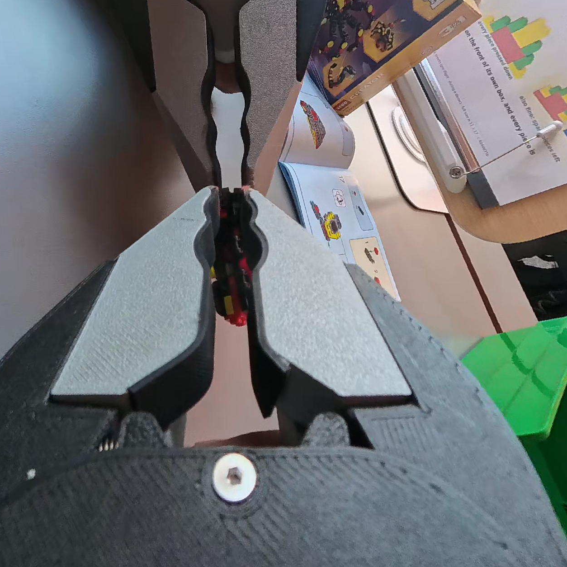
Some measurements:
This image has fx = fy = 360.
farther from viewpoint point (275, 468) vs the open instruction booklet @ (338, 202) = the open instruction booklet @ (338, 202)
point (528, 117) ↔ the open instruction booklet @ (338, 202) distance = 0.194 m
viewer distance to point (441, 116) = 0.358 m
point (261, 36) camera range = 0.140 m
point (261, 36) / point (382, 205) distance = 0.273 m
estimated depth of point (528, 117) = 0.348 m
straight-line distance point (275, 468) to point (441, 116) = 0.389 m
